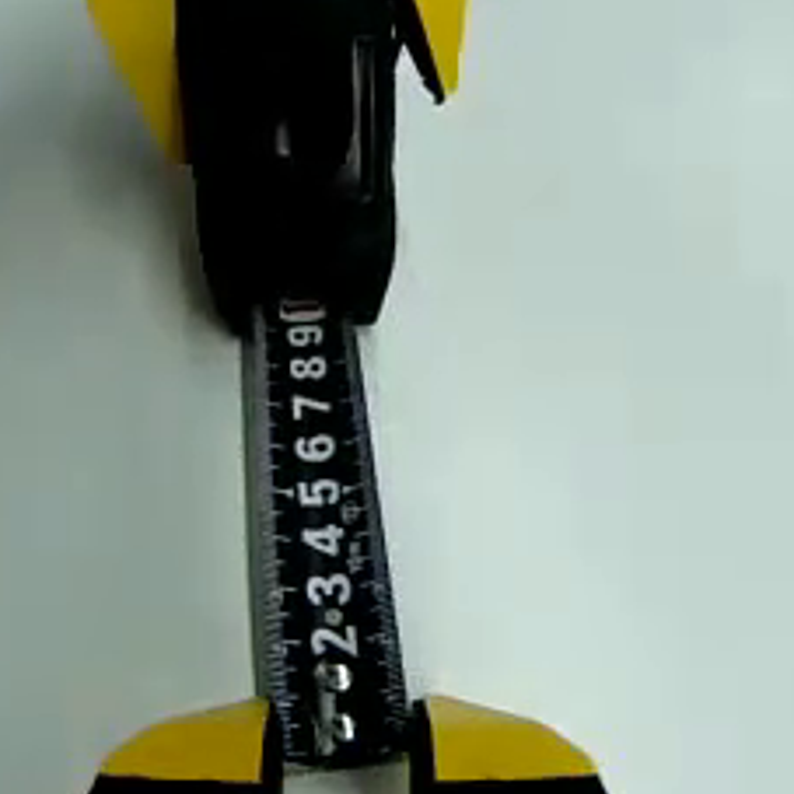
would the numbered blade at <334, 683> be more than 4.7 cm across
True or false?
False.
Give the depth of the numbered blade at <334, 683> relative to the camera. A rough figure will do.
~12 cm.
